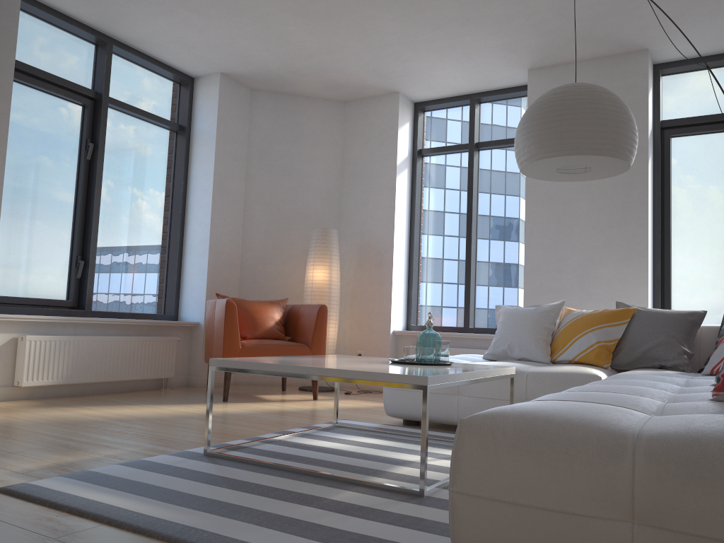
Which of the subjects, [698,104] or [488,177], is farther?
[488,177]

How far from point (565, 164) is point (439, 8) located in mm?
2144

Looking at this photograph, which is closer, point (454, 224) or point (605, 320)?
point (605, 320)

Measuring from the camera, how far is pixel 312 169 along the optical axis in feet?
21.4

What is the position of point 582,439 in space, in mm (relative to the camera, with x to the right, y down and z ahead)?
(486, 371, 1385)

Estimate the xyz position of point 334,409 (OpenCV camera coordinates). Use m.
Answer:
(-0.16, 0.83, 3.75)

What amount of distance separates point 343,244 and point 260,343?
184 cm

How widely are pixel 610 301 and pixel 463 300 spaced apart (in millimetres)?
1527

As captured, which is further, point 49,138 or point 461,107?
point 461,107

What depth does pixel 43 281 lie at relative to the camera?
16.3 ft

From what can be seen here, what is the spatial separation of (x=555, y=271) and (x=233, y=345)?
2.76 metres

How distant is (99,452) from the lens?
9.36 feet

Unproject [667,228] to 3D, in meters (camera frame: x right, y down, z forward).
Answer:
(2.60, -0.36, 5.34)

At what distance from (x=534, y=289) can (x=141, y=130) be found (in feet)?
12.6

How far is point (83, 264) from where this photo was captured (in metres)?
5.20

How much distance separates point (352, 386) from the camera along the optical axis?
626 cm

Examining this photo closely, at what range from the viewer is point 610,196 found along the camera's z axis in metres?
5.20

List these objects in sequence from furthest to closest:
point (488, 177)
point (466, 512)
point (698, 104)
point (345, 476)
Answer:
1. point (488, 177)
2. point (698, 104)
3. point (345, 476)
4. point (466, 512)

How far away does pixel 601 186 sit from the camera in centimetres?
525

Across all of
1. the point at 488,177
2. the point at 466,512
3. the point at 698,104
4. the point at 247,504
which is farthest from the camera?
the point at 488,177

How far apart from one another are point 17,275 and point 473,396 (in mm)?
3520

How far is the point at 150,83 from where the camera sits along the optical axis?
5893mm

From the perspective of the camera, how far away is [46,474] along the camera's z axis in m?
2.41
